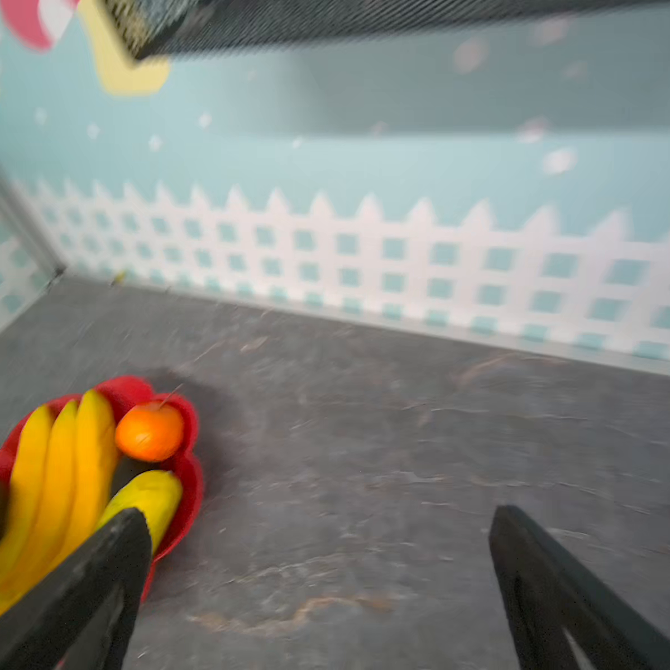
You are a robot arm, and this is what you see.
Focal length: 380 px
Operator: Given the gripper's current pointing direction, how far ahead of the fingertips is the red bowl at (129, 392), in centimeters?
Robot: Roughly 28.8 cm.
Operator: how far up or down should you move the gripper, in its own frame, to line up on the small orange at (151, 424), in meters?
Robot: 0.159 m down.
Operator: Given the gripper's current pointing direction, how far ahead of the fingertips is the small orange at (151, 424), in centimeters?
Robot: Roughly 22.1 cm.
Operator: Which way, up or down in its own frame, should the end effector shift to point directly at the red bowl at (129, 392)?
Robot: Down.
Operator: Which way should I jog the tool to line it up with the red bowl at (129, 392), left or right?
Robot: Left.
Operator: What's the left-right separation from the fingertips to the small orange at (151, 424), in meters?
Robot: 0.158 m to the left.
